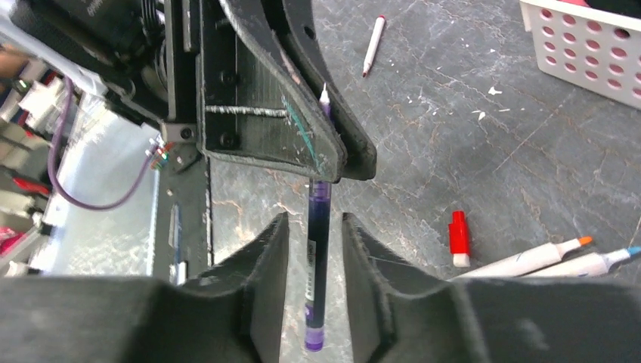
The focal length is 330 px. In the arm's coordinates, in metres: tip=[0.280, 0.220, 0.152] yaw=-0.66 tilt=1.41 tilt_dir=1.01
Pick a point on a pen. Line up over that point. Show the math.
Pen: at (590, 265)
Where the gripper would land: (315, 219)
Error right in the image ≈ 0.111 m
Error up in the image ≈ -0.008 m
Image right, in the arm's axes = (cos(yaw), sin(yaw)) = (cos(-0.66), sin(-0.66)) = (0.790, -0.613)
Image up, in the arm's axes = (-sin(yaw), cos(yaw)) = (0.613, 0.790)
Move = error right × image right + error up × image up = 0.111 × (0.790, -0.613) + (-0.008) × (0.613, 0.790) = (0.083, -0.074) m
Goal = tip + move = (0.280, 0.220) + (0.083, -0.074) = (0.363, 0.146) m
Distance to move = √(0.083² + (-0.074)²) = 0.111 m
Already lined up (within 0.02 m)? 0.111 ≥ 0.02, so no
